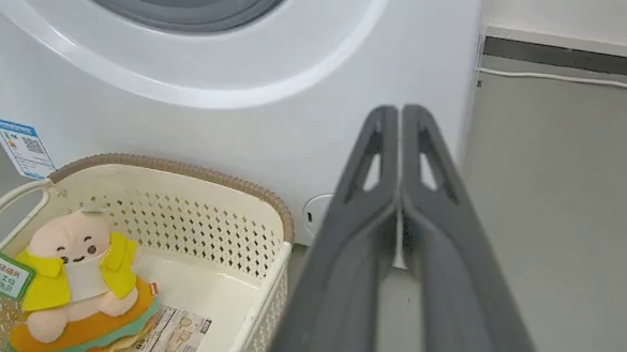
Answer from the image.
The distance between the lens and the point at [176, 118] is 58.8 centimetres.
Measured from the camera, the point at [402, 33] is 41.1 centimetres away.
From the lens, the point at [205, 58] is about 53.6 centimetres away.
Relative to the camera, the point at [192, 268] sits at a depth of 70.2 centimetres.
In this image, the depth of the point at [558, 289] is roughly 64.5 centimetres.
